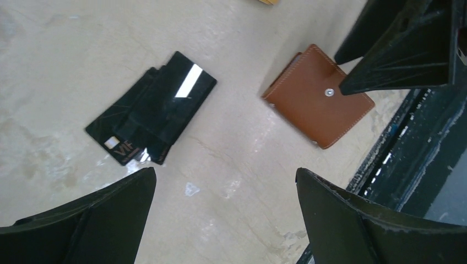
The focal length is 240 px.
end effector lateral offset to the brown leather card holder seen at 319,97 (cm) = 10.1 to the right
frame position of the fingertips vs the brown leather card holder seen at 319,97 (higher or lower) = lower
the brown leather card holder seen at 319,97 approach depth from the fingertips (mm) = 127
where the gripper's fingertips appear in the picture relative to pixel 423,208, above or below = above
